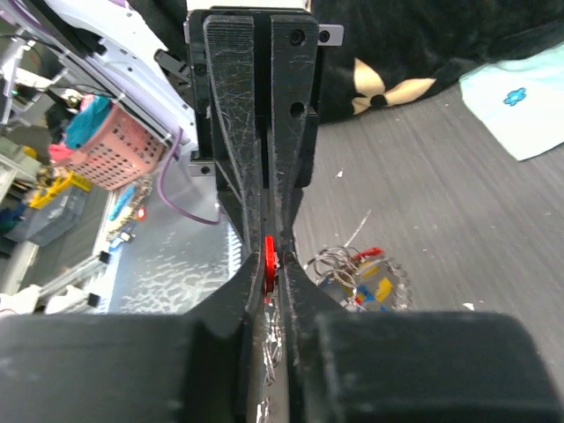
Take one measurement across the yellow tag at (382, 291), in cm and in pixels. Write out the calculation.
True size ≈ 2.9 cm
Edge pixels: (378, 301), (388, 280)
Apparent size = sqrt((388 - 378)^2 + (301 - 280)^2) = 23 px
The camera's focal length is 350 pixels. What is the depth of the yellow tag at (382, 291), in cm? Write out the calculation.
Distance from the camera = focal length * true size / apparent size = 350 * 2.9 / 23 = 44.1 cm
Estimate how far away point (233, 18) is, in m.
0.151
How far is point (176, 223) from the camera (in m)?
0.764
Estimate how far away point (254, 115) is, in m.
0.162
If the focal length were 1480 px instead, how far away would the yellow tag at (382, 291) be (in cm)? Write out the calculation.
Distance from the camera = focal length * true size / apparent size = 1480 * 2.9 / 23 = 186.6 cm
